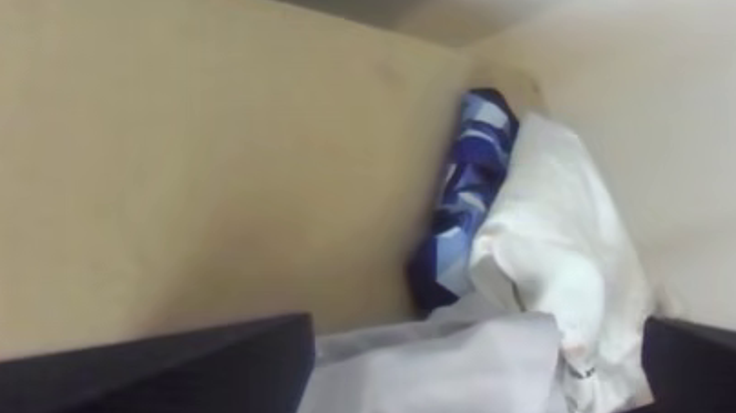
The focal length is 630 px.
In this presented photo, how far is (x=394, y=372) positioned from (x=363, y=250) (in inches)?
3.89

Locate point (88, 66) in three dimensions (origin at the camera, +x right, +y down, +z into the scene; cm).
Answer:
(-14.3, -6.7, 28.9)

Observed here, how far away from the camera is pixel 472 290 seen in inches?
17.25

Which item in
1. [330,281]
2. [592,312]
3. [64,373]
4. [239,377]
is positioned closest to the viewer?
[64,373]

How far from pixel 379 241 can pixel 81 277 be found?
0.22m

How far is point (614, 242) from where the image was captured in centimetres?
52.4

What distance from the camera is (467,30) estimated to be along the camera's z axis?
1041 millimetres

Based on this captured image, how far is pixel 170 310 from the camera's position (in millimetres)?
295

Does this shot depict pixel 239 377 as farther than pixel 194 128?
No

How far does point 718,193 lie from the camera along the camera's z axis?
165.0 cm

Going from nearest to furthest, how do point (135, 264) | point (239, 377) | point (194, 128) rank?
point (239, 377), point (135, 264), point (194, 128)

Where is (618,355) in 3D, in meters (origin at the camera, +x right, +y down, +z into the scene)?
(0.217, 0.135, 0.514)

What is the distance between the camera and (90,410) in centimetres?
5.8

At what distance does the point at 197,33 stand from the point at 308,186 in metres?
0.12

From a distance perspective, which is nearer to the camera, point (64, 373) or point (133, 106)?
point (64, 373)

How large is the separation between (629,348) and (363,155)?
0.986 ft

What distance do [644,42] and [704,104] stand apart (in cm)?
51.3

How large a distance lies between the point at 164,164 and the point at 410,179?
0.703 feet

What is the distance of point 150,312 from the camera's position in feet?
0.94

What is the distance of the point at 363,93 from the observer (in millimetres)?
457

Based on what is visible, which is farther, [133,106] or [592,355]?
[592,355]

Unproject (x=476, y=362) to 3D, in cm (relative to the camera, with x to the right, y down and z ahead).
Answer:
(6.4, 9.6, 37.1)

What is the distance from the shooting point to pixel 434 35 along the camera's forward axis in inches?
40.77
